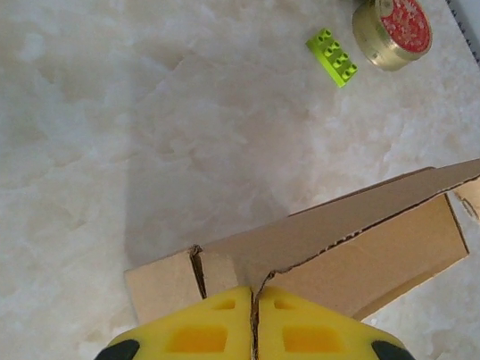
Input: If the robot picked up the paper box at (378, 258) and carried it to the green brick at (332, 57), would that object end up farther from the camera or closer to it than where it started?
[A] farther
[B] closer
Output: [A]
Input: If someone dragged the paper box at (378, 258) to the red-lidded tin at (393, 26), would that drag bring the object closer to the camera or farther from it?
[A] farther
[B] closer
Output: [A]
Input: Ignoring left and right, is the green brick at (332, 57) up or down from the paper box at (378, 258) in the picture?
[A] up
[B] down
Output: [A]
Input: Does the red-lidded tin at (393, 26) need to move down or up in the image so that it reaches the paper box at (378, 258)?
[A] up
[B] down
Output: [B]
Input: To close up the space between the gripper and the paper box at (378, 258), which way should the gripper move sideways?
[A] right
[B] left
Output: [A]
